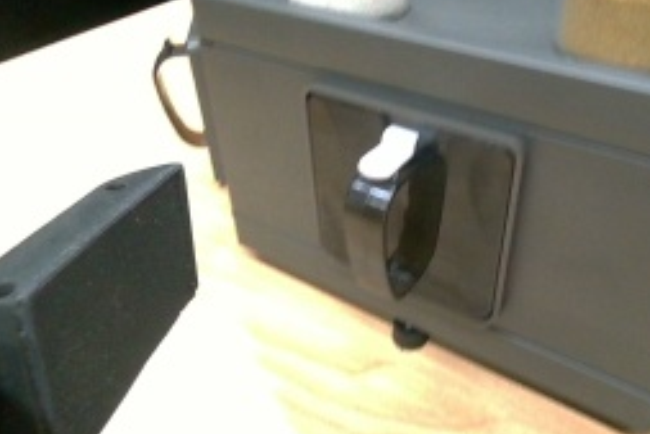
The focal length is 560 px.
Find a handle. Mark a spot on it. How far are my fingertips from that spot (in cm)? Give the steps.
Where the fingertips would meet: pixel (454, 176), depth ≈ 11.2 cm
Handle: pixel (396, 186), depth ≈ 14.3 cm
Forward = object depth - fingertip depth = 14.3 - 11.2 = 3.1 cm
Right of the fingertips ≈ -1.2 cm
Down from the fingertips ≈ 0.4 cm
Distance = √(forward² + right² + down²) = √(3.1² + (-1.2)² + 0.4²) = 3.3 cm
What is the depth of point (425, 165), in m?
0.150
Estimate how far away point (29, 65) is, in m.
0.421
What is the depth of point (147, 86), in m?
0.368
